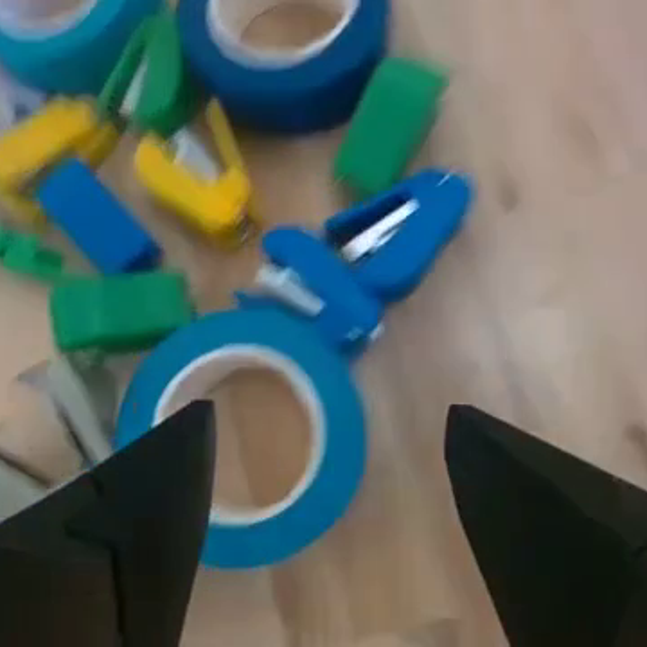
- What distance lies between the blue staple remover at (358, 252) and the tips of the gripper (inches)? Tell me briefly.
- approx 2.4in
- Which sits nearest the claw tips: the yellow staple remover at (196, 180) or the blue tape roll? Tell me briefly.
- That would be the blue tape roll.
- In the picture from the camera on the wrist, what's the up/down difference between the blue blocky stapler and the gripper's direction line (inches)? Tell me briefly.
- Just 1.0in up.
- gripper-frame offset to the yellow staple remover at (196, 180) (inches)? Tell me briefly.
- The gripper should go 1.3in left, 1.4in up and 2.9in forward.
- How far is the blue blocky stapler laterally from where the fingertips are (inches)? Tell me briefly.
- Just about 2.4in left.
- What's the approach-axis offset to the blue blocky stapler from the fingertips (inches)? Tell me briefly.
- Estimated 2.8in.
